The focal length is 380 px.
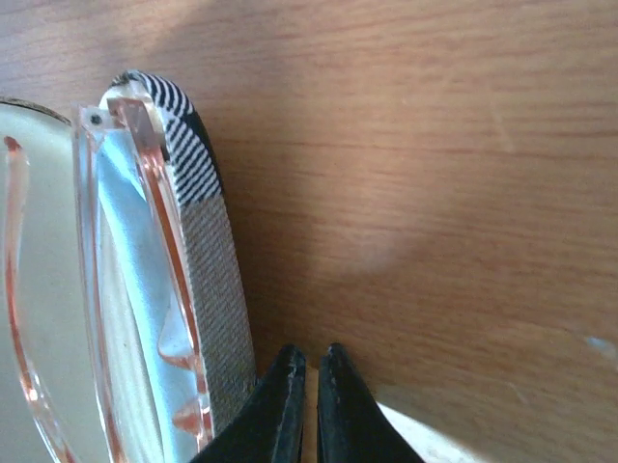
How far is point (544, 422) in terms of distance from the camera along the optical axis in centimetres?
7.0

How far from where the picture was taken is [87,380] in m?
0.092

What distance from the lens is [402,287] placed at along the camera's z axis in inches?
3.18

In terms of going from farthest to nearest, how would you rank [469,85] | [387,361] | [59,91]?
1. [59,91]
2. [387,361]
3. [469,85]

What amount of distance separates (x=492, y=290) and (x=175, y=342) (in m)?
0.065

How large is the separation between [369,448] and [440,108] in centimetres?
5.7

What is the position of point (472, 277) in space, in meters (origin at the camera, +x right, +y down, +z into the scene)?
(0.031, 0.009, 0.072)

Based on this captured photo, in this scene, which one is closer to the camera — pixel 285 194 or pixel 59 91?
pixel 285 194

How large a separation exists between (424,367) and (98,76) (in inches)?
5.32

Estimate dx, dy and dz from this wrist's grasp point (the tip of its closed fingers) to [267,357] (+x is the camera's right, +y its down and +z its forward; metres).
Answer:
(-0.013, 0.005, 0.014)

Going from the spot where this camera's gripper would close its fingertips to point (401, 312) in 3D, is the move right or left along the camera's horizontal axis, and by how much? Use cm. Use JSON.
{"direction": "right", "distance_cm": 1.9}

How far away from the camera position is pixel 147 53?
0.111m

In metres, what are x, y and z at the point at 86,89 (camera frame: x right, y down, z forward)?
(-0.080, -0.050, 0.134)

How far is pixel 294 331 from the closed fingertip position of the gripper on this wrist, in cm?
1.0

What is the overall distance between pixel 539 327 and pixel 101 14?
0.147 metres

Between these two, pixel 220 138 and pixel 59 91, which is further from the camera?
pixel 59 91

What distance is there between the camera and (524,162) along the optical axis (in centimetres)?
6.3

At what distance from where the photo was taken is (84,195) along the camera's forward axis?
0.273 ft

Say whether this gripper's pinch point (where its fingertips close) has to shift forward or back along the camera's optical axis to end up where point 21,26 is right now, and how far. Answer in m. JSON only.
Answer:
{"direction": "forward", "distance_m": 0.055}

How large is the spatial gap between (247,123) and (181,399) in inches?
2.64

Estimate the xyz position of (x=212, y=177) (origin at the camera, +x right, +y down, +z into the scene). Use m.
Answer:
(-0.019, -0.010, 0.076)

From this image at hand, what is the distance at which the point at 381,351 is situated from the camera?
3.44 inches

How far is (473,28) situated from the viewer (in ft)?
0.205

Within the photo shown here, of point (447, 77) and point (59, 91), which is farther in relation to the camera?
point (59, 91)

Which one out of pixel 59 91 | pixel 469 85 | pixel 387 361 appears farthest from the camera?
pixel 59 91

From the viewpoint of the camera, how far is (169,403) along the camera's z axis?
0.278 ft

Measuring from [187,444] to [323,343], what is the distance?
39 millimetres
